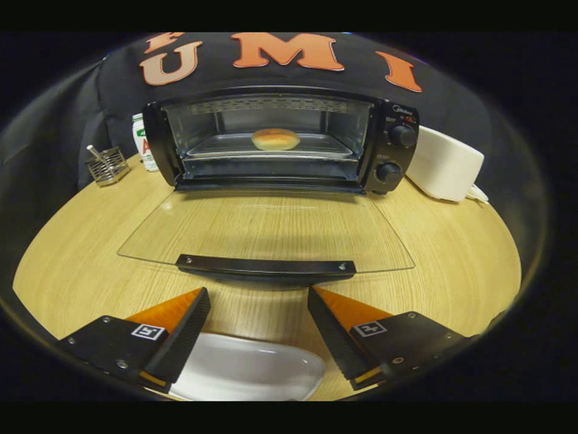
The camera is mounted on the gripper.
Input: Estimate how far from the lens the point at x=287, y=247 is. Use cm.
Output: ~22.0cm.
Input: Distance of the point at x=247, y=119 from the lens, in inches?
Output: ~13.9in.
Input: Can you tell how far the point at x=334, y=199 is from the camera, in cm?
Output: ~29.7cm.
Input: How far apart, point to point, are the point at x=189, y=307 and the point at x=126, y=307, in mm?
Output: ~123mm.
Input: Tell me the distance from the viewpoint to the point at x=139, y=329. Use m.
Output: ~0.060m.
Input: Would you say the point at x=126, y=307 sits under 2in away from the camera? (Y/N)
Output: N.
